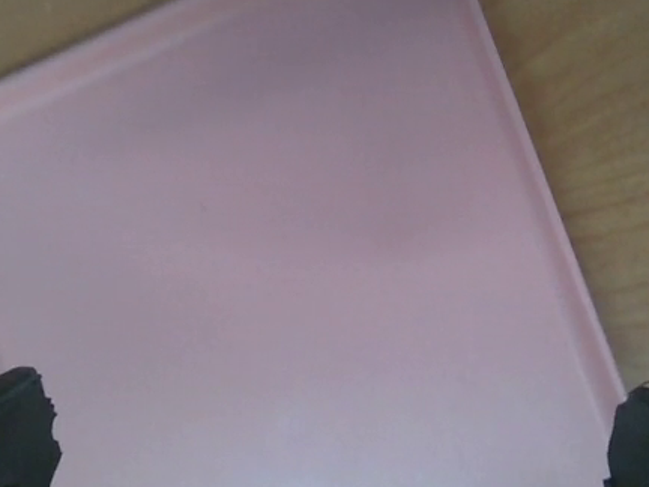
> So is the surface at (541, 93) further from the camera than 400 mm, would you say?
no
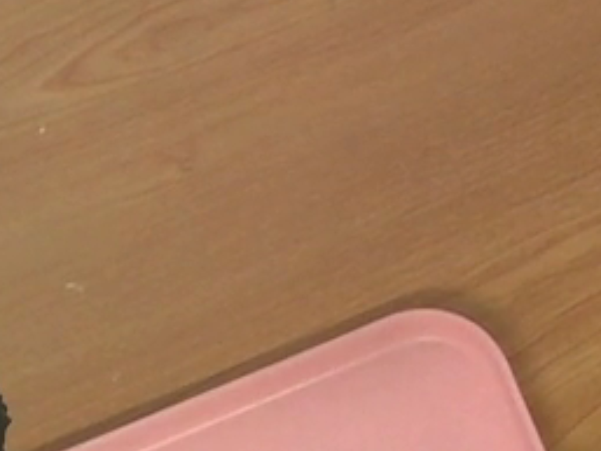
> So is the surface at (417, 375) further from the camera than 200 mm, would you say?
yes
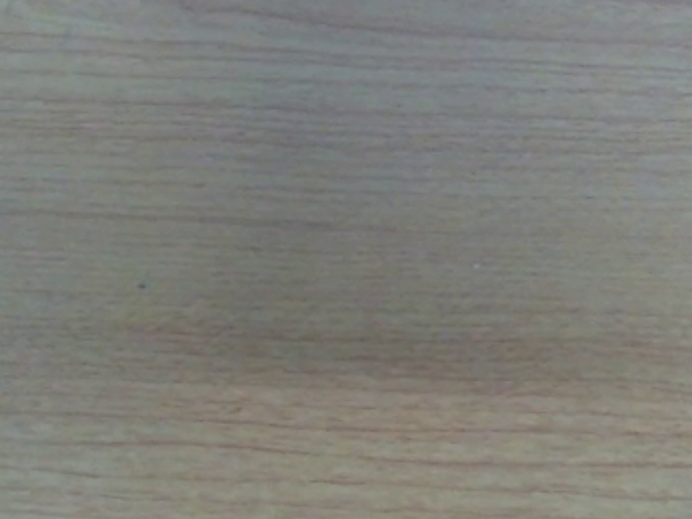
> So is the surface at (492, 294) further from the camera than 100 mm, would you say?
yes
